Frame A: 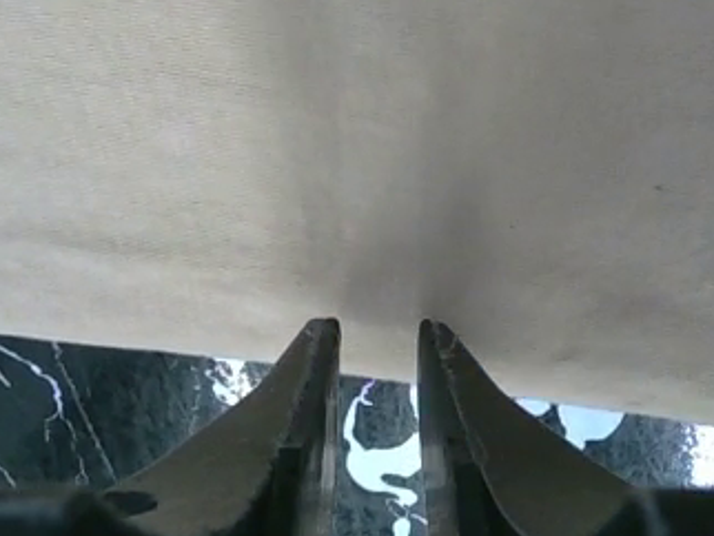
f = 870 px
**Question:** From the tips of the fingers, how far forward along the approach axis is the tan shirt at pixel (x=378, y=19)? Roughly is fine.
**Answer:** Along the tool axis, the tan shirt at pixel (x=378, y=19) sits beyond the tool tip by 27mm.

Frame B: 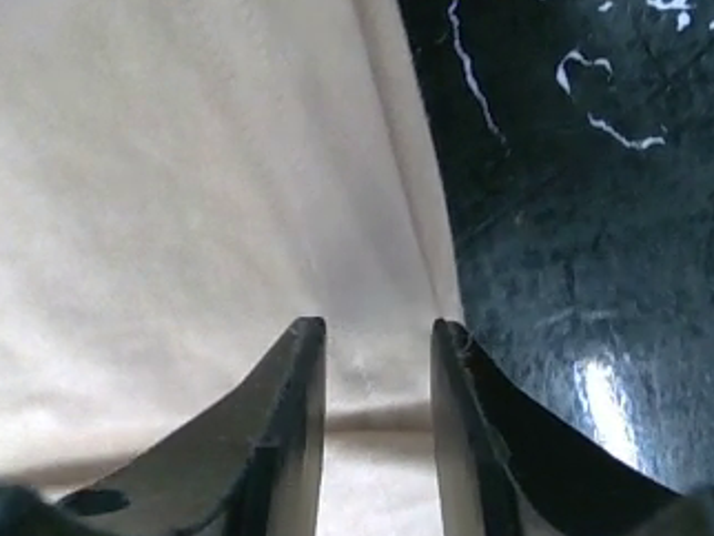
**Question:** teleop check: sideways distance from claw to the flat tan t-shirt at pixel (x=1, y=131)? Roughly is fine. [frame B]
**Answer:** The side-to-side move that centers the gripper on the flat tan t-shirt at pixel (x=1, y=131) is 60mm to the left.

